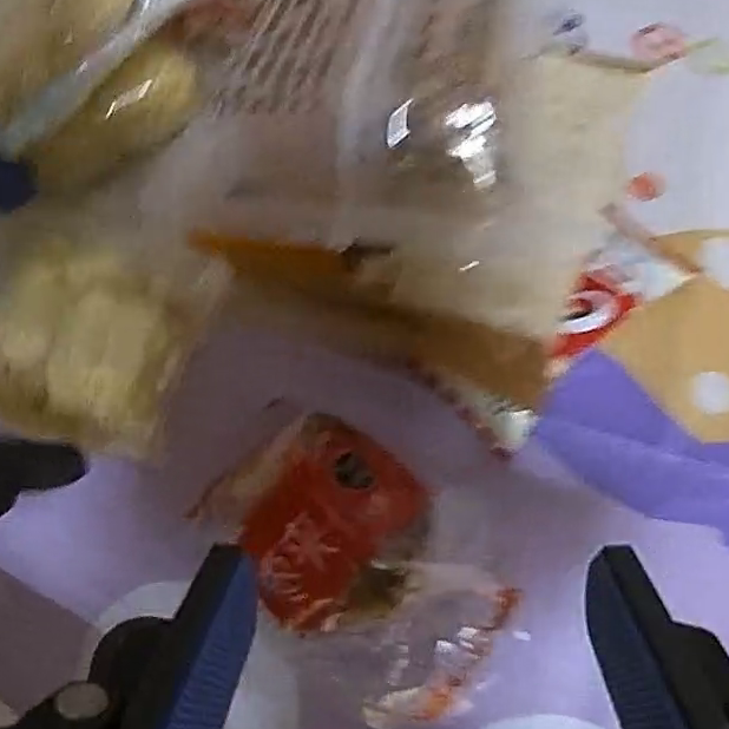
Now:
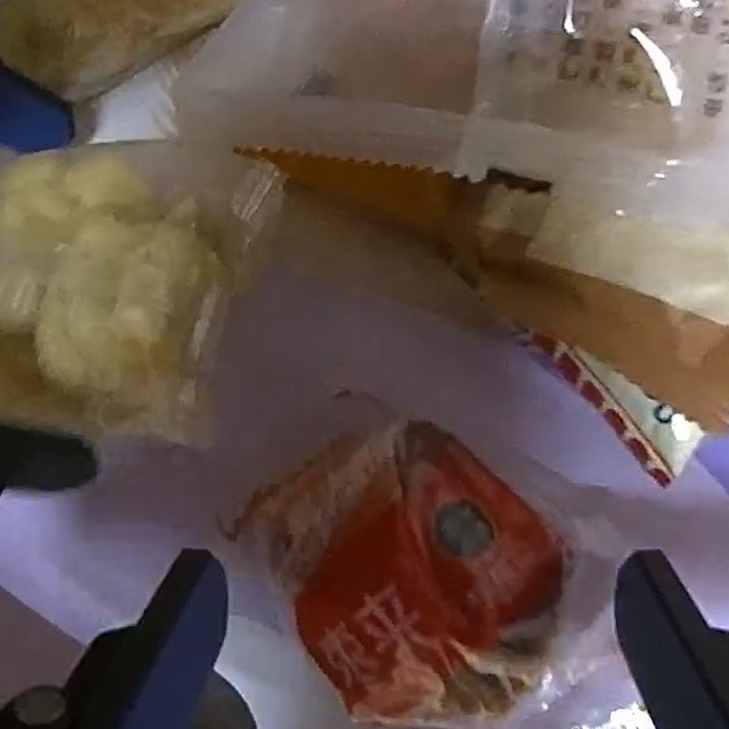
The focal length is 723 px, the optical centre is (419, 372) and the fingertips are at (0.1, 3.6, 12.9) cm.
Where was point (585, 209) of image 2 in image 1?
[428, 263]
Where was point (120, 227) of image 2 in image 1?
[107, 295]
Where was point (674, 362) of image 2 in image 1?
[495, 368]
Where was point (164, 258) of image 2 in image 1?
[139, 318]
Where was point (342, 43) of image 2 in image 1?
[251, 162]
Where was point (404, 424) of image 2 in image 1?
[307, 418]
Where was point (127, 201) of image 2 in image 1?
[111, 277]
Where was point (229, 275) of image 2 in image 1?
[187, 328]
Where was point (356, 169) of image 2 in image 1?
[268, 247]
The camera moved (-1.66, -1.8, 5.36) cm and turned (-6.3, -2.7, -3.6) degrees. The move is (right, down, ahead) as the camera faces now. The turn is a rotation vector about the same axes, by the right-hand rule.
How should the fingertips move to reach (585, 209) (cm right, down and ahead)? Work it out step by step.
In image 1: (428, 263)
Lens distortion: small
Corrected for the turn = (428, 263) rotated by (6.3, 2.7, 3.6) degrees = (472, 182)
Disparity in x = 472 − 585 = -113 px
Pixels from centre = 472 − 419 = 53 px
Depth = (focal length × move right − pixels from centre × move ahead) ÷ disparity = (723 × (-1.66) − 53 × 5.36) ÷ (-113) = (-1200.18 − 284.08) ÷ (-113) = -1484.26 ÷ (-113) = 13.1 cm
Right of the camera ≈ 3.1 cm
Down from the camera ≈ -3.1 cm
Offset = (right, down, depth) − fingertips = (3.1, -3.1, 13.1) − (0.1, 3.6, 12.9) = (3.0, -6.7, 0.2) cm
Between the fingers? no
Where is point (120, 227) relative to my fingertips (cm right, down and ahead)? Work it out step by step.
In image 1: (107, 295)
Lens distortion: too large to triangulate
Depth ≈ 13.9 cm
Right of the camera ≈ -6.2 cm
Down from the camera ≈ -3.0 cm
Offset = (right, down, depth) − fingertips = (-6.2, -3.0, 13.9) − (0.1, 3.6, 12.9) = (-6.3, -6.6, 1.0) cm
Between the fingers? no
